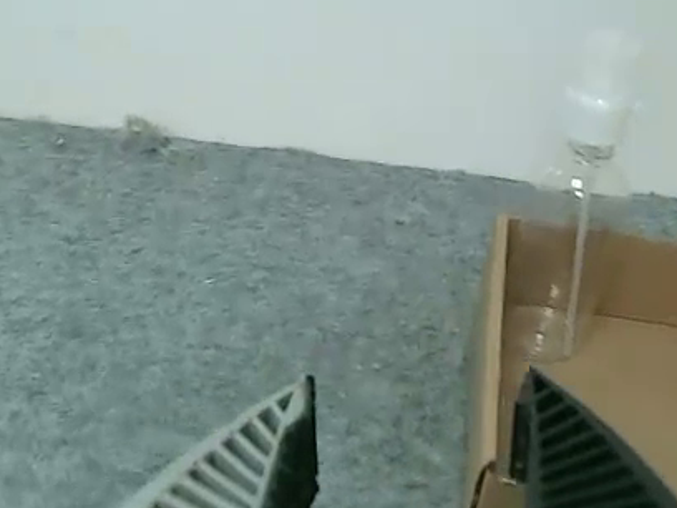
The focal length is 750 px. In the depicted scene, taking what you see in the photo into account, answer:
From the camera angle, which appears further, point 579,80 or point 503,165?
point 503,165

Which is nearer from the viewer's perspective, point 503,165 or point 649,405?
point 649,405

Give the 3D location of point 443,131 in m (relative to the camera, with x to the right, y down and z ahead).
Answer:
(0.070, -0.081, 0.495)

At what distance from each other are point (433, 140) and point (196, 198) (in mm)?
161

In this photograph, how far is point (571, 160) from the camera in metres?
0.303

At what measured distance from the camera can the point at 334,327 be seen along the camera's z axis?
364 mm

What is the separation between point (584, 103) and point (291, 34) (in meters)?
0.242

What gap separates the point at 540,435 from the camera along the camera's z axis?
4.23 inches

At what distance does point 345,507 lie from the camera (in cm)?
28.4

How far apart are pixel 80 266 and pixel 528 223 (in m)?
0.232

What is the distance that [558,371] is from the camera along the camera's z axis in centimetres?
34.2

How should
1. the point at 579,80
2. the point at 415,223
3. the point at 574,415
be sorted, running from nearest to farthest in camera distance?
the point at 574,415, the point at 579,80, the point at 415,223

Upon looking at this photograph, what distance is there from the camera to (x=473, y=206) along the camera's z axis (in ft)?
1.502

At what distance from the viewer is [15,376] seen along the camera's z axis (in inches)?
13.32

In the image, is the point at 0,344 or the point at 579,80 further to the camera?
the point at 0,344

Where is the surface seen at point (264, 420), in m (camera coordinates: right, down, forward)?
(-0.011, 0.026, 0.115)

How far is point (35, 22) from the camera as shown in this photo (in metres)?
0.506

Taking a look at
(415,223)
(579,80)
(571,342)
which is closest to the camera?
(579,80)

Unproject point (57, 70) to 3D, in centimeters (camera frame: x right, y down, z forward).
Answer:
(-18.8, -12.3, 52.4)

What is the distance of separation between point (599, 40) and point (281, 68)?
256 millimetres

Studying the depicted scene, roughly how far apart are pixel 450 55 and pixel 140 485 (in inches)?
12.19

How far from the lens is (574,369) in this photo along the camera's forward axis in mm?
343

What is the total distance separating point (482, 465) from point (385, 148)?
0.308 m
